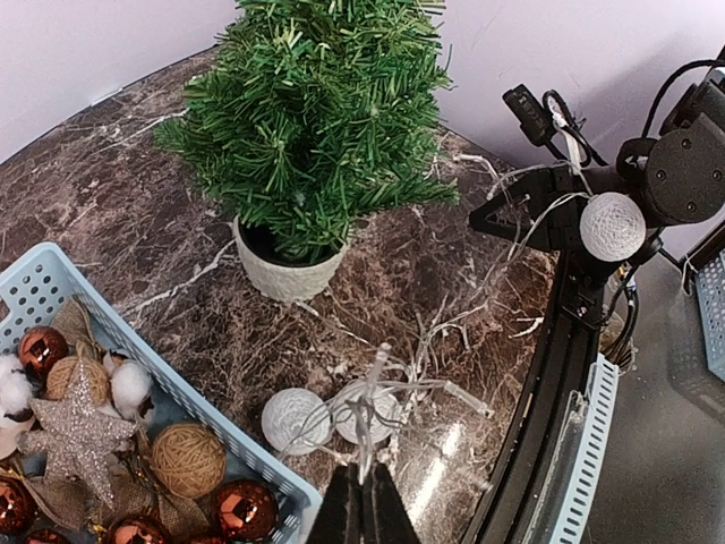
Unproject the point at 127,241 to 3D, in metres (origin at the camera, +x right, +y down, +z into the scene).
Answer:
(-0.235, -0.033, 0.358)

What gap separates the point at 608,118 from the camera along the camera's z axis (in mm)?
504

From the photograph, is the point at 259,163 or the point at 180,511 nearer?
the point at 259,163

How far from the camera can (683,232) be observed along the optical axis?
53.5 cm

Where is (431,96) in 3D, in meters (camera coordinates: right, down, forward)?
(0.051, -0.116, 0.234)

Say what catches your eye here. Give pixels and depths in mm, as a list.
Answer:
- twine ball [187,459]: 215 mm
- glitter star [79,431]: 197 mm

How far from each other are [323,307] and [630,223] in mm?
273

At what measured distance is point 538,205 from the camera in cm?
27.5

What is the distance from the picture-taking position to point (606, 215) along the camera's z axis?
22.9 centimetres

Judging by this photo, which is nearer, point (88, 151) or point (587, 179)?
point (587, 179)

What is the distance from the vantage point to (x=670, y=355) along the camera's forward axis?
16.93 inches

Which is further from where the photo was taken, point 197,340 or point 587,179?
point 197,340

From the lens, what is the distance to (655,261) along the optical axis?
0.548 m

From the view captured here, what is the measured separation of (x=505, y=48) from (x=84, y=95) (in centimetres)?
68.9

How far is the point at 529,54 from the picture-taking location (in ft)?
1.680

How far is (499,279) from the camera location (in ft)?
1.433

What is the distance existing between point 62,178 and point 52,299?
20.9 cm

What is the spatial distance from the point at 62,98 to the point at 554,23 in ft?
2.516
